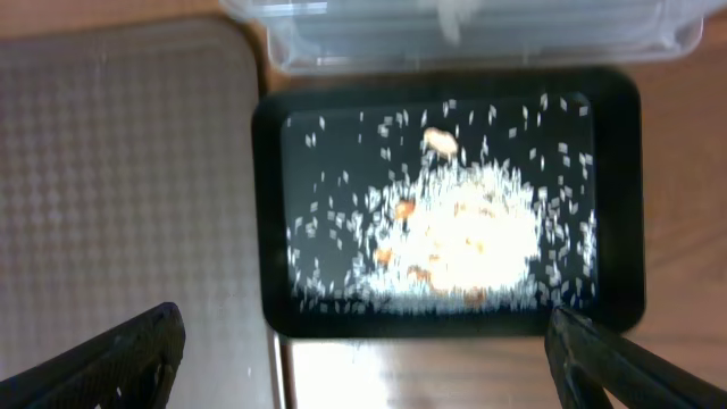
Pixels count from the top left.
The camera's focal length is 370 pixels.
Find the left/right offset of the black tray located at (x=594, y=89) relative to the tips of the gripper. Report lengths in meters. Reply in plain English.
=> The side offset from the fingertips to the black tray works out to 0.175 m to the right.
How much more must the gripper move forward for its fingers to be level with the black tray, in meters? Reply in plain English.
=> To be level with the black tray, the gripper must still advance 0.214 m.
Tell me the up/down offset of the black tray relative to the end effector's line of sight in the wrist image. Report lengths in meters. Reply in plain English.
=> Relative to where the jaws point in the wrist view, the black tray is 0.035 m up.
